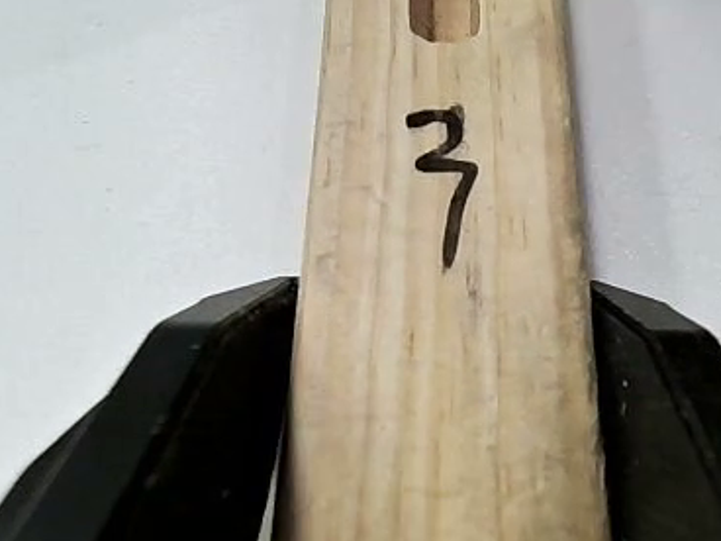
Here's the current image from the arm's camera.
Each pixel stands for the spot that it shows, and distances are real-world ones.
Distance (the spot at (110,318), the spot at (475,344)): 6.7 centimetres
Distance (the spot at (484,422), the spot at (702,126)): 8.0 centimetres
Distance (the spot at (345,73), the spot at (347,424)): 5.7 centimetres
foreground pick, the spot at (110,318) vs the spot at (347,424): The spot at (347,424)
